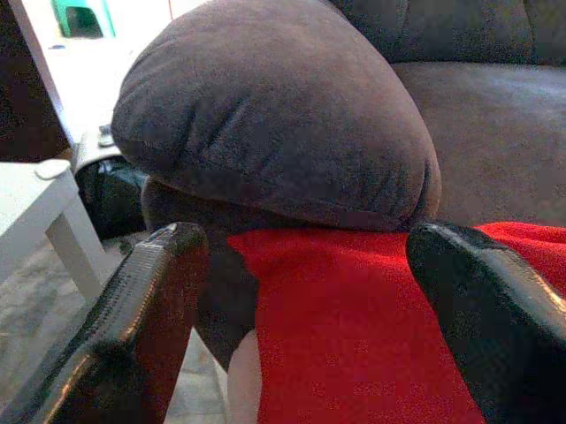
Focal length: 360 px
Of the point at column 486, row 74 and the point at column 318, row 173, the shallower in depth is the point at column 318, row 173.
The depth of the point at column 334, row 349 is 0.256 m.
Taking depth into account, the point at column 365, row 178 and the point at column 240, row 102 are 0.092 m apart.
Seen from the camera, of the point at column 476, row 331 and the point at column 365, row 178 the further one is the point at column 365, row 178.
